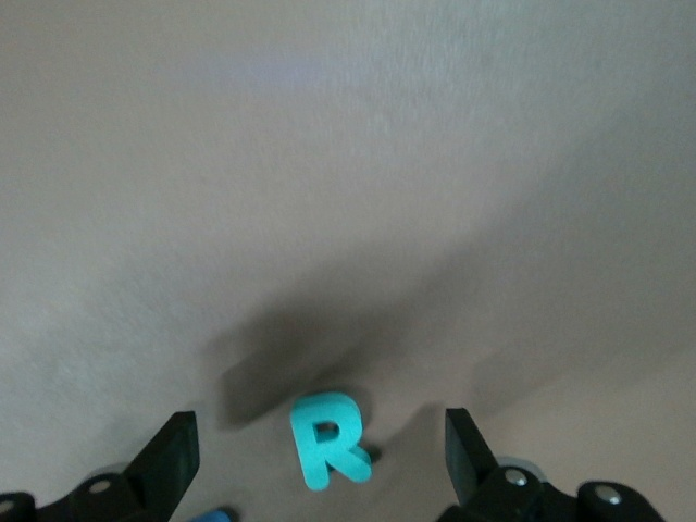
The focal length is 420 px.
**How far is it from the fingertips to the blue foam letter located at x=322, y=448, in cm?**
1.2

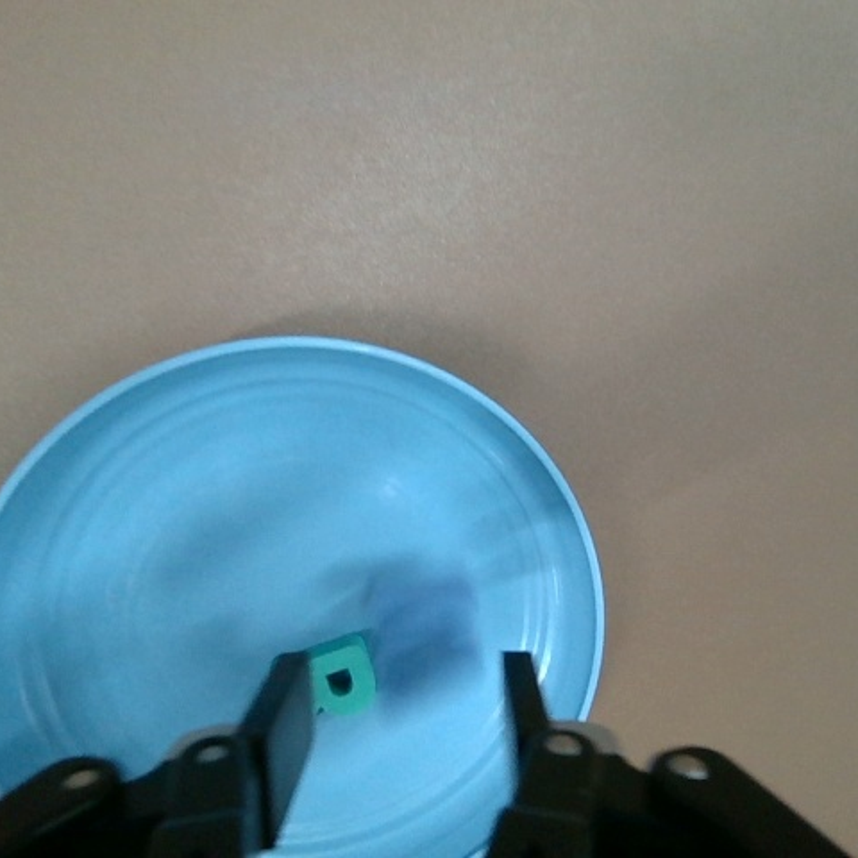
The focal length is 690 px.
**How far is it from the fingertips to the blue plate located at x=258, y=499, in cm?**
8.9

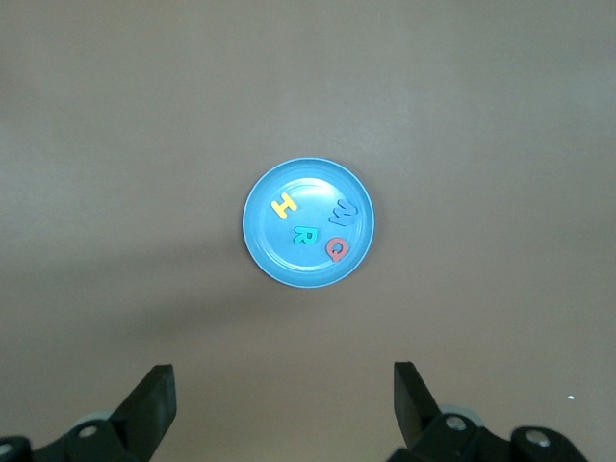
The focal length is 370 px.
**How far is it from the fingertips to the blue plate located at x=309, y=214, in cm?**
42.5

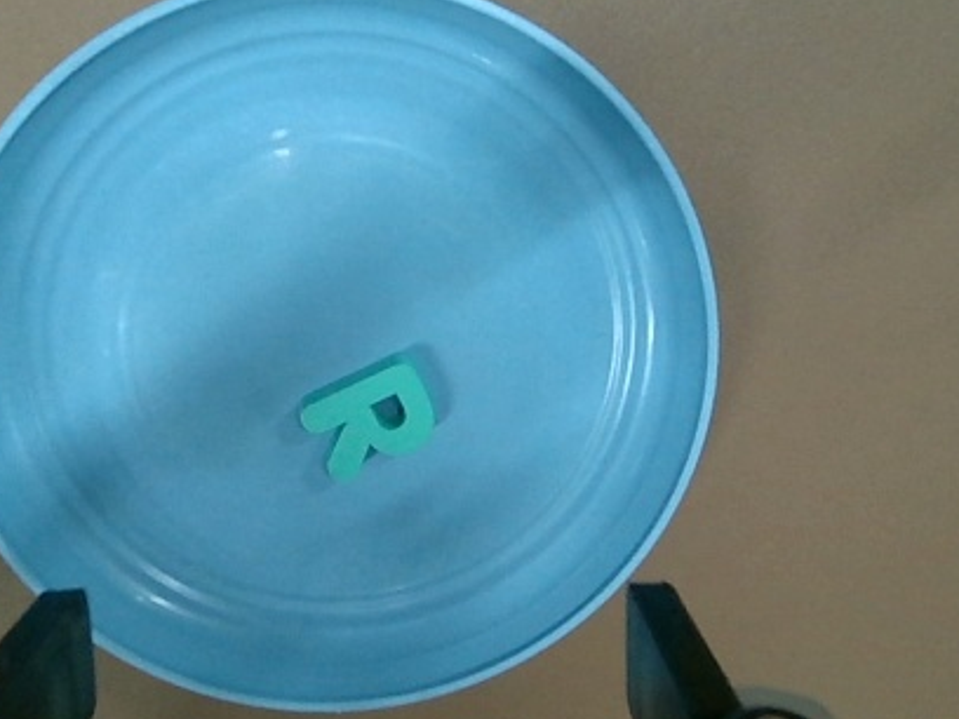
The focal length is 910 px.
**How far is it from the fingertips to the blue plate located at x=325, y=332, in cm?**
9.6

